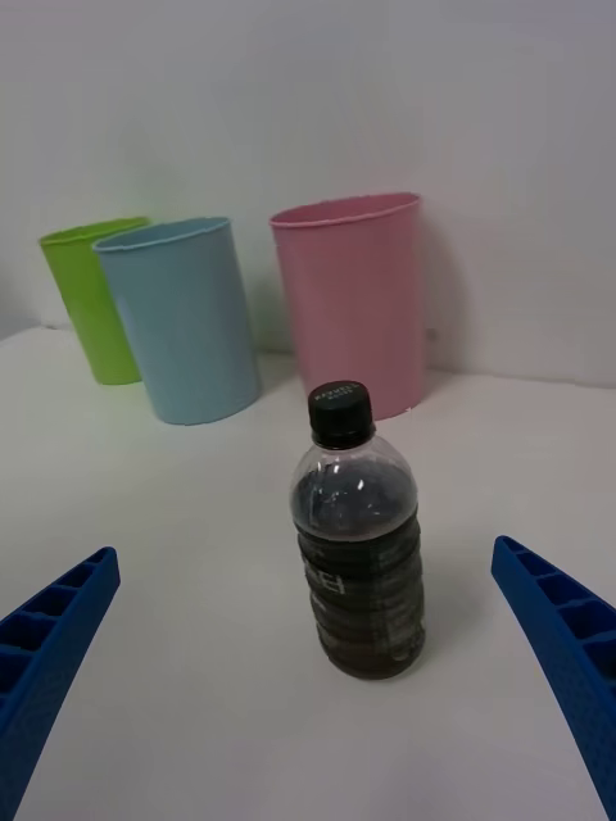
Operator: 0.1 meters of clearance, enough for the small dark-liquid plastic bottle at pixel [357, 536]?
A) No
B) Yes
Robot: B)
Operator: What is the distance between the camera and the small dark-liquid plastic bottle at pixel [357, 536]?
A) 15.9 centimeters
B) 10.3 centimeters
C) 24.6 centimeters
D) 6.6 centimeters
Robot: C)
